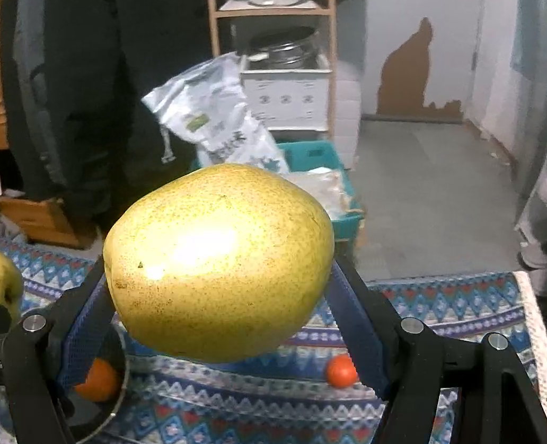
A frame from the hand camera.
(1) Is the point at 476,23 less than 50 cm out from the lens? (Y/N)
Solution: N
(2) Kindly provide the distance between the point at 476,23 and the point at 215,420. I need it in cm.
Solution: Close to 191.4 cm.
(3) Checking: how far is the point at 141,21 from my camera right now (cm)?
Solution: The depth is 51.9 cm.
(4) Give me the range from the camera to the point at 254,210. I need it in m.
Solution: About 0.091 m.
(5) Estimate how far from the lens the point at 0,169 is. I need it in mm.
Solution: Looks like 866 mm.
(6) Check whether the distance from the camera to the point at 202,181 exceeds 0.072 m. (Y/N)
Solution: Y
